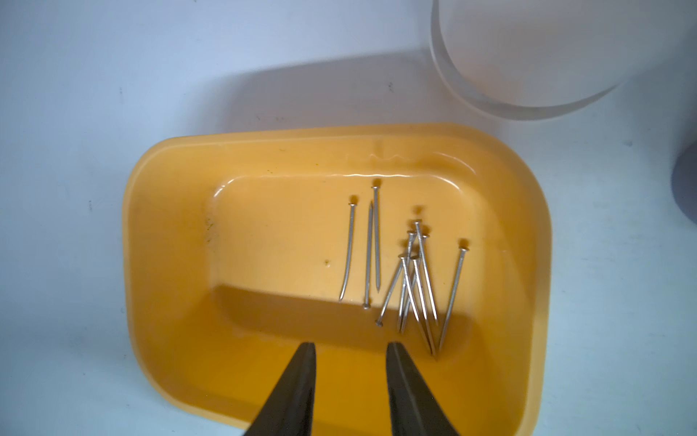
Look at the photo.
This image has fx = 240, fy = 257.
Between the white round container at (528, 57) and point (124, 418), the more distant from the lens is point (124, 418).
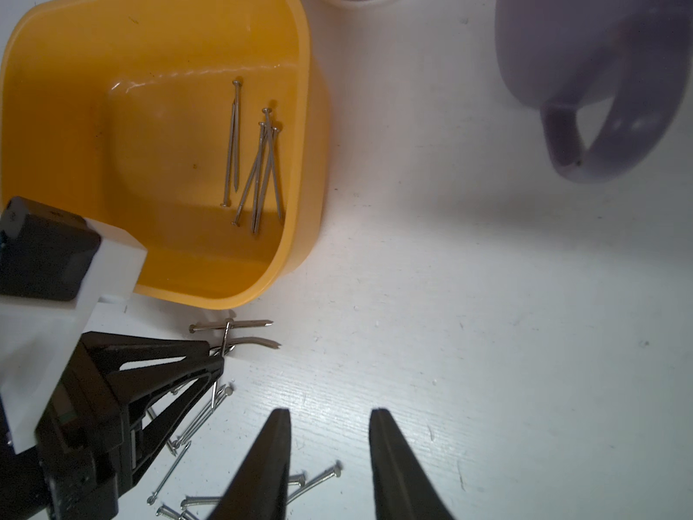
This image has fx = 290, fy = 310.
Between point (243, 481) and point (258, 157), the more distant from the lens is point (258, 157).
